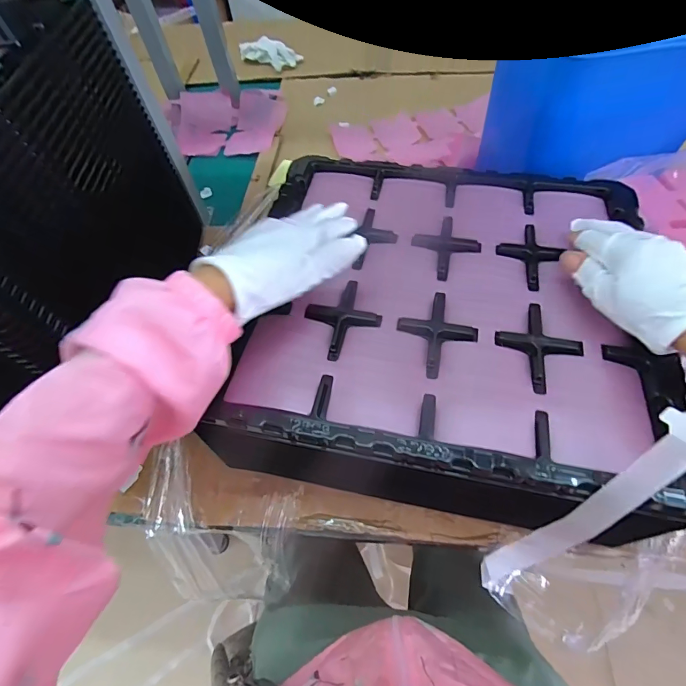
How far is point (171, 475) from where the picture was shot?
1.308ft

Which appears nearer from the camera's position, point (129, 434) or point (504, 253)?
point (129, 434)

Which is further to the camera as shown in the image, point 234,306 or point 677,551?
point 677,551

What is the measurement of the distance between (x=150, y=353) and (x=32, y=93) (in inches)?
8.98

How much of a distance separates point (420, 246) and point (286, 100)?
0.590 metres

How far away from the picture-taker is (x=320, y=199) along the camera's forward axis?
0.450 metres

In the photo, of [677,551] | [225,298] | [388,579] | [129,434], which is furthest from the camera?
[388,579]

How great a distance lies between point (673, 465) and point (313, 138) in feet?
2.271

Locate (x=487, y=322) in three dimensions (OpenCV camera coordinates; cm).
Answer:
(12.4, -1.7, 34.6)

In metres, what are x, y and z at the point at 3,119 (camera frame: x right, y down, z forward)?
(-0.225, -0.148, 0.268)

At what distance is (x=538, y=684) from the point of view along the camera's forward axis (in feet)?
1.412

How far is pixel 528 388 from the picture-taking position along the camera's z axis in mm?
311

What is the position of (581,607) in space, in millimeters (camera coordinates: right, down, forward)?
(287, 319, 487)

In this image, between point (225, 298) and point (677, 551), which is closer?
point (225, 298)

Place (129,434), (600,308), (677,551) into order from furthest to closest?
(677,551), (600,308), (129,434)

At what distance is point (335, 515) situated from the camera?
0.381m

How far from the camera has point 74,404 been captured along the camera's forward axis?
0.229 m

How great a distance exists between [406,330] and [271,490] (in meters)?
0.202

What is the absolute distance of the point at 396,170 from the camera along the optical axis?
1.509 feet

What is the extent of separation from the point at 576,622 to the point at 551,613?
1.13 inches

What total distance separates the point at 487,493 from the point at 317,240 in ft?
1.065

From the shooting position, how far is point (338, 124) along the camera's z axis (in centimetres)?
74.4

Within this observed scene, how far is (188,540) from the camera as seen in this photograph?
15.16 inches
